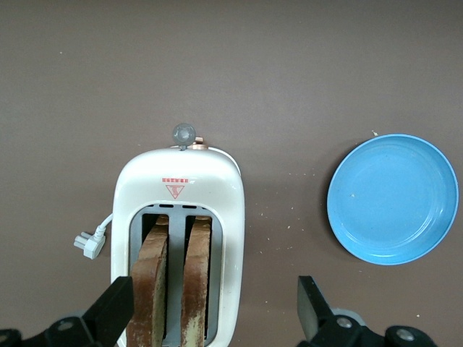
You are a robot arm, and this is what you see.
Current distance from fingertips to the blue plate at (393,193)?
14.7 inches

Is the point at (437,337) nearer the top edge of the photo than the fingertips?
no

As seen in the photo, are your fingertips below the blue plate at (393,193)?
yes

